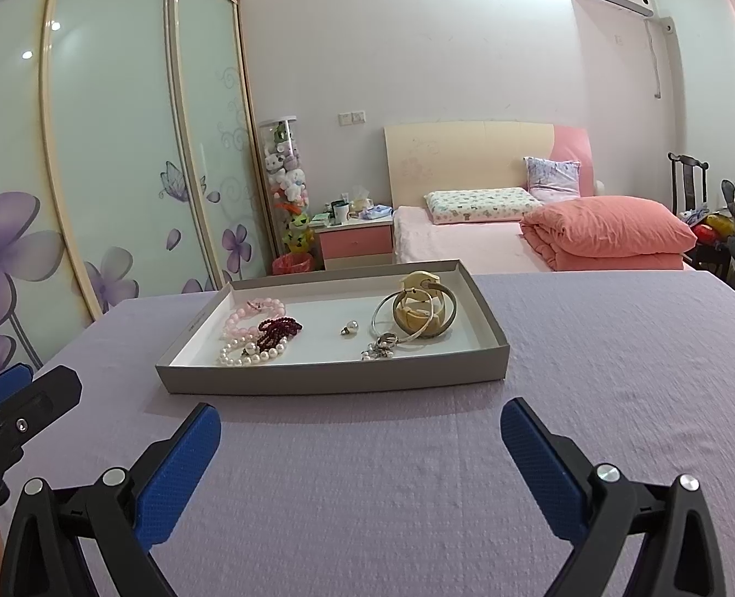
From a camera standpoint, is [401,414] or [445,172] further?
[445,172]

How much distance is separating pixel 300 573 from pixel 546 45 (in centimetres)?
276.3

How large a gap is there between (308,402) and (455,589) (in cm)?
18.8

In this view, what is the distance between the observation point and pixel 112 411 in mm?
268

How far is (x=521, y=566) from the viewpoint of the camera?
4.89 inches

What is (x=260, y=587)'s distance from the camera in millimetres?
128

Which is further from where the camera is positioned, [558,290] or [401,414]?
[558,290]

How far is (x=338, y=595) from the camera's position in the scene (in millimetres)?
126

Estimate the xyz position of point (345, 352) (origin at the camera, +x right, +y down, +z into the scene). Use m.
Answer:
(-0.021, 0.053, 0.331)

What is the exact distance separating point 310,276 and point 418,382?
0.798ft

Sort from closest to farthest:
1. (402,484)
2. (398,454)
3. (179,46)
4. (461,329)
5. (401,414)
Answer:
(402,484), (398,454), (401,414), (461,329), (179,46)

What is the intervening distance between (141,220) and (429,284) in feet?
3.938

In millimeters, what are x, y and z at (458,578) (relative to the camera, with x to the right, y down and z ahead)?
(49, 146, 127)

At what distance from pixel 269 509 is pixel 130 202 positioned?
1253 mm

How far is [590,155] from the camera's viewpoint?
6.132 ft

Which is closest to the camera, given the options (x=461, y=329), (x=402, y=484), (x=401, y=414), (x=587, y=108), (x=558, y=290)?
(x=402, y=484)

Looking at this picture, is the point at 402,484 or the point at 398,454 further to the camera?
the point at 398,454

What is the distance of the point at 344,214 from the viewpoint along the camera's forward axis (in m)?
2.042

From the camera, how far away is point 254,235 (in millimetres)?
2085

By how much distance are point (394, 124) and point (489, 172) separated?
0.700 metres

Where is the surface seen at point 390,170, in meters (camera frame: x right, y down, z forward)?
(0.148, -0.824, 2.072)

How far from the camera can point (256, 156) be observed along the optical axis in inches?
83.09

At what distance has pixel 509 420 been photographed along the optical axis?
0.305ft
